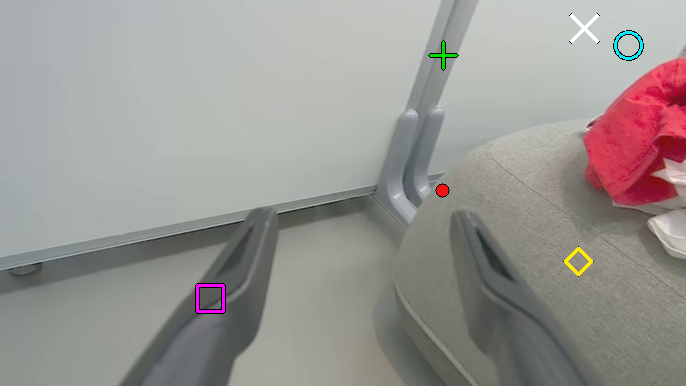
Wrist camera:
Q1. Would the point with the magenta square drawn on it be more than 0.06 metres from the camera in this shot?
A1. Yes

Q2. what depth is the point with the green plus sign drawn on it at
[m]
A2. 0.710 metres

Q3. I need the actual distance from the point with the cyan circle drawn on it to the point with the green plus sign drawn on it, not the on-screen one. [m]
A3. 0.611 metres

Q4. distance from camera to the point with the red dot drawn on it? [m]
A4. 0.499 metres

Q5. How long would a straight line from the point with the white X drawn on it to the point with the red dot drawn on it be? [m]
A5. 0.631 metres

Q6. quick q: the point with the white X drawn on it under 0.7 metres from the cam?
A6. No

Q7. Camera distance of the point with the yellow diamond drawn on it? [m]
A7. 0.372 metres

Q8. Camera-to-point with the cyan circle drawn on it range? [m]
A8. 1.005 metres

